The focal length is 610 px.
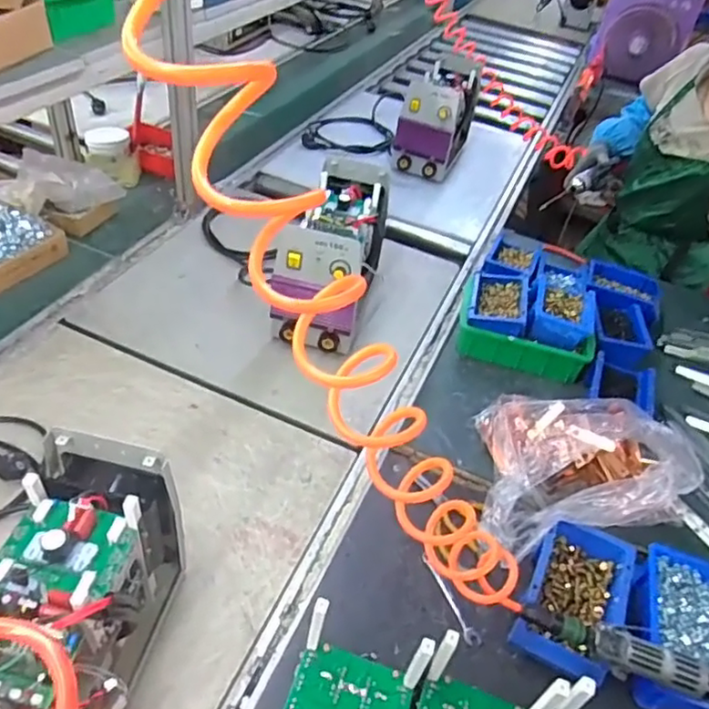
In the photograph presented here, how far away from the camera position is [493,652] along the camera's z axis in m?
0.749

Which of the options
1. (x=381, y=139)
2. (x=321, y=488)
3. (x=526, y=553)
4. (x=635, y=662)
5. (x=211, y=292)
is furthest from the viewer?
(x=381, y=139)

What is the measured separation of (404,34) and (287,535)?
2.168m

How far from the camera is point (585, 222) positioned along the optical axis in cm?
237.4

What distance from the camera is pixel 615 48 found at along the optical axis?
85.35 inches

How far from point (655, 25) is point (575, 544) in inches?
79.68

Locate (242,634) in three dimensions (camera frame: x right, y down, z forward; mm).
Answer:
(-136, 342, 744)

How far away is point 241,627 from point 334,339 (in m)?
0.494

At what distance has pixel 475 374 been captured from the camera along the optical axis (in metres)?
1.085

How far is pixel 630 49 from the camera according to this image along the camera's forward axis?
216.2cm

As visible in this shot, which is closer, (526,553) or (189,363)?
(526,553)

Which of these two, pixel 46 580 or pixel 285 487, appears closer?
pixel 46 580

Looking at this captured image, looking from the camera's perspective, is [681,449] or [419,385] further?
[419,385]

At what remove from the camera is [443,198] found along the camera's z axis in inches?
64.72

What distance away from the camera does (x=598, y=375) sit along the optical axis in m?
1.005

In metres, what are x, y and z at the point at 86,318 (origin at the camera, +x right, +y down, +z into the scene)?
(-0.485, -0.065, 1.104)

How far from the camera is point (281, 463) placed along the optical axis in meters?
0.929

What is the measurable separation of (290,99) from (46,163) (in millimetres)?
1094

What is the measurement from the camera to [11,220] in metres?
1.179

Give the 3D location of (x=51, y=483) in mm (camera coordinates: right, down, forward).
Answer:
(-323, 137, 650)

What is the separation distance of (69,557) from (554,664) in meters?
0.549

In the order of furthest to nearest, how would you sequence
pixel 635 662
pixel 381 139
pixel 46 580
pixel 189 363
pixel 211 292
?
pixel 381 139, pixel 211 292, pixel 189 363, pixel 635 662, pixel 46 580

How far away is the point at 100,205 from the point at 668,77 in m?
1.238
